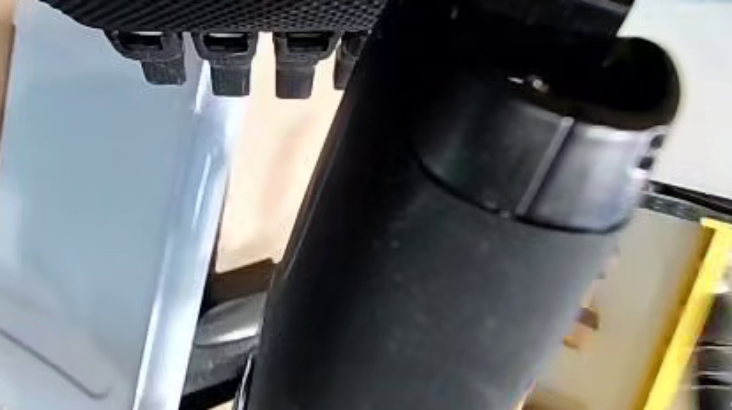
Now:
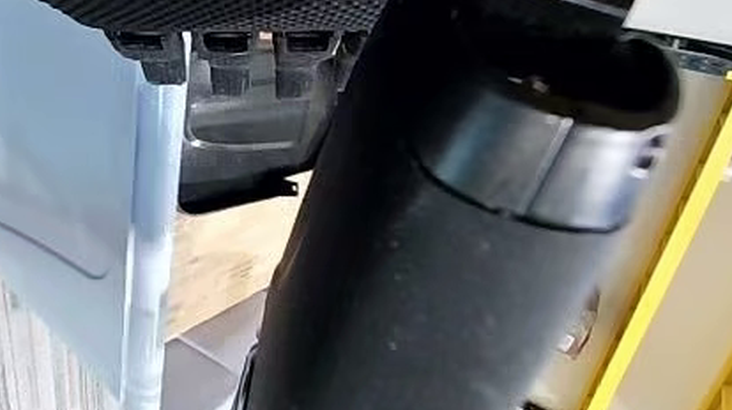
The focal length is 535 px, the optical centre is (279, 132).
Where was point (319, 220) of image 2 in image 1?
on the gripper
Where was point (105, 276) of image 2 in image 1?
[107, 395]
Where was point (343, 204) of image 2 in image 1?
on the gripper
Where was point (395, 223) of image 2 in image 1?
on the gripper
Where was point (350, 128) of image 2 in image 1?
on the gripper
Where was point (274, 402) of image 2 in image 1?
on the gripper
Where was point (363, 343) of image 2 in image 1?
on the gripper
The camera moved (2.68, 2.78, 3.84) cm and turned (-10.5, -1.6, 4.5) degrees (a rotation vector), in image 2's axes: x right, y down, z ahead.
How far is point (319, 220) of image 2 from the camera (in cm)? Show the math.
In image 1: it moves with the camera, so can't triangulate
Estimated depth ~ 7.3 cm
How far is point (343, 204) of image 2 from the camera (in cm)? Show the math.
In image 1: it moves with the camera, so can't triangulate
Estimated depth ~ 6.9 cm
